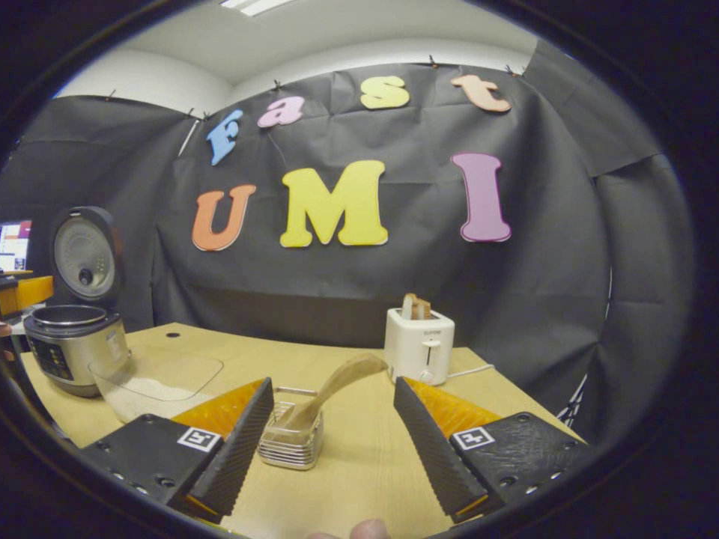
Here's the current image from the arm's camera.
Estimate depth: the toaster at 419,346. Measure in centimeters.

46

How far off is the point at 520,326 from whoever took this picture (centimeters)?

60

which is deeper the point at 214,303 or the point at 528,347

point at 214,303

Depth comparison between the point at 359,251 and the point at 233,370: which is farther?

point at 359,251

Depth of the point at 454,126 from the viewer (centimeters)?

65

